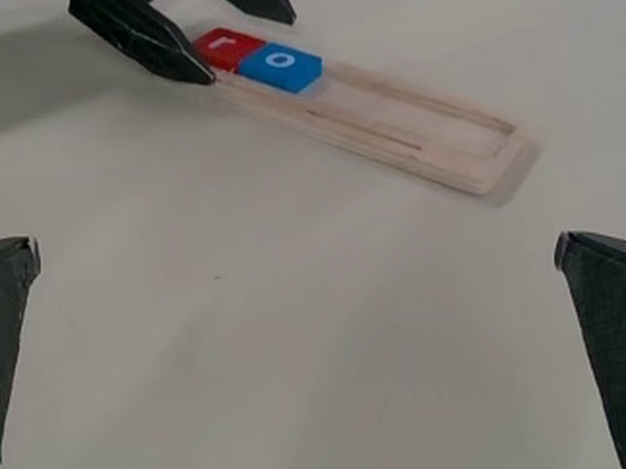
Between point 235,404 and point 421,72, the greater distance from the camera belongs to point 421,72.
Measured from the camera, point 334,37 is 427 millimeters away.
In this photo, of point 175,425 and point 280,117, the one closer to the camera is point 175,425.
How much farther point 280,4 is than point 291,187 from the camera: 99 millimeters.
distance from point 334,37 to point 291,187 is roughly 144 millimeters
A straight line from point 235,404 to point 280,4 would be 258 millimeters long.
